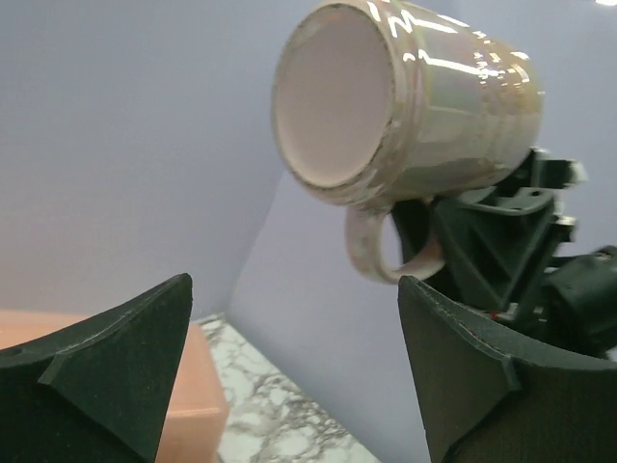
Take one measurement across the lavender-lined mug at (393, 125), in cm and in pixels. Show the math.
True size ~ 12.3 cm
Opposite edges: (286, 44), (475, 188)
Size in the image = sqrt((475 - 286)**2 + (188 - 44)**2) = 238 px
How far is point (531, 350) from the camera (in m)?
0.076
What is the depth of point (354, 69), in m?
0.154
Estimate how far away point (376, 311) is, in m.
0.849
